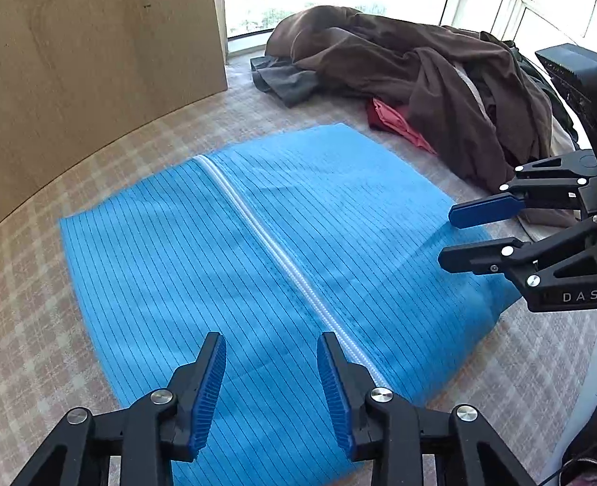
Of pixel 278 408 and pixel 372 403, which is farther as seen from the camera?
pixel 278 408

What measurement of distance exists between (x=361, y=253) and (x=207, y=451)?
0.543 ft

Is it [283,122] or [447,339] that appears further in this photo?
[283,122]

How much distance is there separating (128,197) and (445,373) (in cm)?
29.3

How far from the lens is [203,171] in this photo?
23.8 cm

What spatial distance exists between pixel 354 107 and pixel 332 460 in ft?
1.34

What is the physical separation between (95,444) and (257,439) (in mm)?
105

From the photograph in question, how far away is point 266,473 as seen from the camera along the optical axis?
12.6cm

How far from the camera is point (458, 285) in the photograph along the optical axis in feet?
0.65

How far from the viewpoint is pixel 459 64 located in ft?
1.03

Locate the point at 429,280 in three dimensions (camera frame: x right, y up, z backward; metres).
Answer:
(0.097, -0.026, -0.200)

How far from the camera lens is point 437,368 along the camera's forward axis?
172 millimetres

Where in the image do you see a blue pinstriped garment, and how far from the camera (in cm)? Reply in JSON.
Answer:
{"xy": [257, 283], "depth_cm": 19.2}

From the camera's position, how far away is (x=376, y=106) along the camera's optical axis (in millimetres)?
356

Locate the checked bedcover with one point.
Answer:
(15,321)

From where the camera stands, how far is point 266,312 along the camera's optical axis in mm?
180

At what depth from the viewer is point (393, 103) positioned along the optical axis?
0.35 meters

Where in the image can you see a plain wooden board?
(53,59)

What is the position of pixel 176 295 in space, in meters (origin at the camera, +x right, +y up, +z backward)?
(-0.081, -0.035, -0.182)

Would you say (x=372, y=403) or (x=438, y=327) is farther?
(x=438, y=327)
